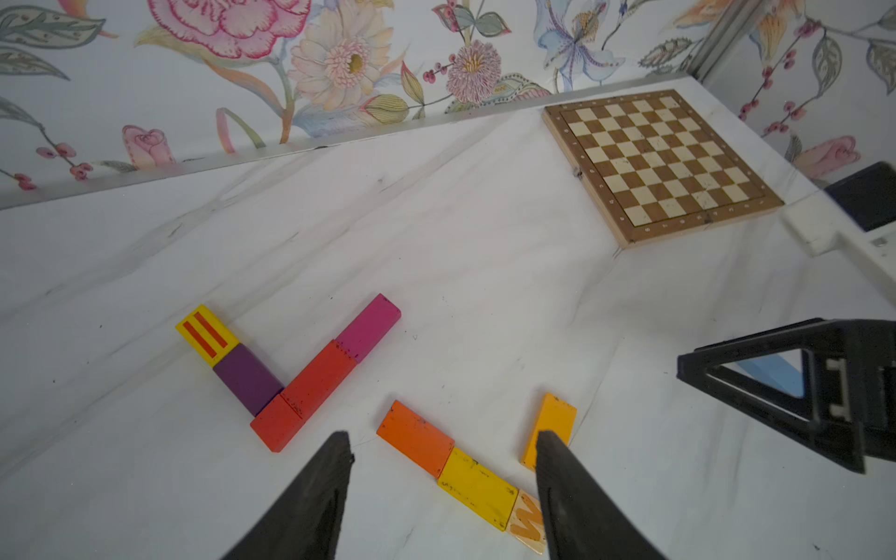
- Which is nearest the camera out of the chessboard and the magenta block located at (381,313)?
- the magenta block
- From the magenta block located at (381,313), how far is the yellow block located at (468,481)?
- 153 mm
- Tell me how long the orange block located at (406,430) is, end to end.
- 59 mm
- So how far away from us is the purple block located at (241,370) in this picture?
- 274 mm
- What's the z-distance of the yellow block located at (468,481) from the camera?
- 244 mm
